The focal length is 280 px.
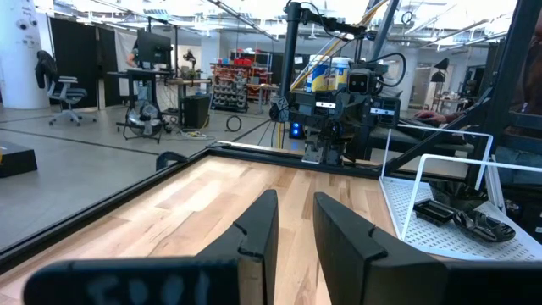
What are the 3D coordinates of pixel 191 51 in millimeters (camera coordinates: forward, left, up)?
(4153, 1240, 1576)

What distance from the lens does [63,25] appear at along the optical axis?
4.00 metres

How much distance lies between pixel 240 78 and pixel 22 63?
3052 millimetres

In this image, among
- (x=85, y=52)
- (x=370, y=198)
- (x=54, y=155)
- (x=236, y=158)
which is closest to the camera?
(x=370, y=198)

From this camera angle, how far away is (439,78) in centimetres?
318.9

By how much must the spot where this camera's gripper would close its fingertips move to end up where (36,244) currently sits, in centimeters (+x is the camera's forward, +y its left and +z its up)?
(20.9, 28.8, -8.6)

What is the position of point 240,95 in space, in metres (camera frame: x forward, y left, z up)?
(3.991, 0.471, 0.866)

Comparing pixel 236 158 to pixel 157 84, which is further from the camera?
pixel 157 84

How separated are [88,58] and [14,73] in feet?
3.07

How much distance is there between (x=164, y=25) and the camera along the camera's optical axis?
4077 mm

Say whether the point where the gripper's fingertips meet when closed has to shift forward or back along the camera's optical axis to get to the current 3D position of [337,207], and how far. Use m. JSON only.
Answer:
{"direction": "back", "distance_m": 0.021}

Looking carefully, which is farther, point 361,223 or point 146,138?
point 146,138

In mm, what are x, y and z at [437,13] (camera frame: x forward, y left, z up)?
(3303, -1998, 1727)

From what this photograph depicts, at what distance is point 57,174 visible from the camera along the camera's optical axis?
225.3 centimetres

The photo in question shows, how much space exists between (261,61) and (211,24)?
930 millimetres

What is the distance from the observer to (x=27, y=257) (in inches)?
12.18

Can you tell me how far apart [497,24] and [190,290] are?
445.2 cm

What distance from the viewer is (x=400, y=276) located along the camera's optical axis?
1.86 inches

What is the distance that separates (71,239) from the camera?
0.34 m

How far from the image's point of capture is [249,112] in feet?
13.01

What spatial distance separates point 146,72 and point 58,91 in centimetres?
178.2

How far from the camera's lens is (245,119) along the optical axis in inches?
143.90

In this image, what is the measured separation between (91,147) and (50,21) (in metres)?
2.46

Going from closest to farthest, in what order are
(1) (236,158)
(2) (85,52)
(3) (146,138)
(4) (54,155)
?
(1) (236,158)
(4) (54,155)
(3) (146,138)
(2) (85,52)

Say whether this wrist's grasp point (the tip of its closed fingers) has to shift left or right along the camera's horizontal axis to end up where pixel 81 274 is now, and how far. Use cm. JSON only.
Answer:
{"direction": "left", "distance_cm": 3.5}

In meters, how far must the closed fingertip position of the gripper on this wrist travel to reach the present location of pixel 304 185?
0.38
